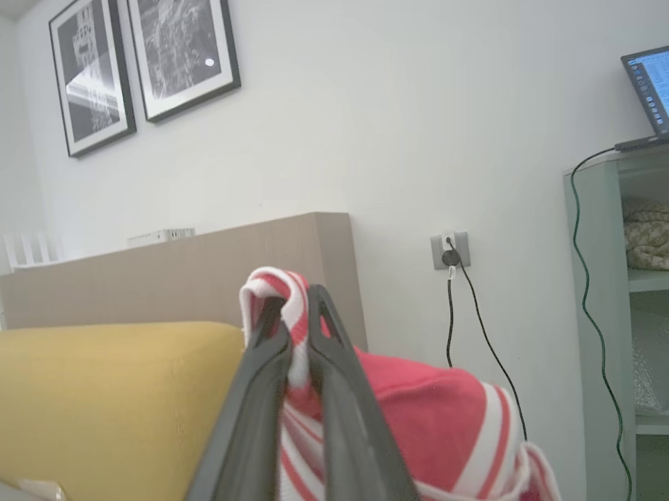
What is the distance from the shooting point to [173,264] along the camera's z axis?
2.998 feet

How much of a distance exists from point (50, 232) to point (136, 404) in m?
1.433

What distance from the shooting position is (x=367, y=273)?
1.031 meters

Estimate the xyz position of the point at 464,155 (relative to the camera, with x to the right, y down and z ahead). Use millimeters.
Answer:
(333, -246, 925)

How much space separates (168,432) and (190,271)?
447 millimetres

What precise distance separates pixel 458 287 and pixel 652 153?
491 mm

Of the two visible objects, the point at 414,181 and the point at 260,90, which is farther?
the point at 260,90

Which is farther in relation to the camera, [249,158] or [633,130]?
[249,158]

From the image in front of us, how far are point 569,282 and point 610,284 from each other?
11.9 cm

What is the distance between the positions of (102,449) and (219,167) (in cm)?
89.3

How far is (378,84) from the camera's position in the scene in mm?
976

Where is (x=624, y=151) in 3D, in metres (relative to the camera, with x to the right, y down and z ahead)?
(0.604, -0.207, 0.760)

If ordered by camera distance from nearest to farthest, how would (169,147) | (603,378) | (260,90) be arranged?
(603,378)
(260,90)
(169,147)

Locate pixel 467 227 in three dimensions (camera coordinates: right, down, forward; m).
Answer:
(0.346, -0.061, 0.936)

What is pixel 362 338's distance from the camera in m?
1.003

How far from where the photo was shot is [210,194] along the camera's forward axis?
118.5cm

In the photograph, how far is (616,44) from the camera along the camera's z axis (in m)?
0.809

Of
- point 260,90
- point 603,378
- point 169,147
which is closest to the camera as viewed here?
point 603,378

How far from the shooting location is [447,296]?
3.166 feet

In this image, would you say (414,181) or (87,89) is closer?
(414,181)

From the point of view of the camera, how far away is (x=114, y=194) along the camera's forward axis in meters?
1.341

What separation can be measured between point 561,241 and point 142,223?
1.398 meters

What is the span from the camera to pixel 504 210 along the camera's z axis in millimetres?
905
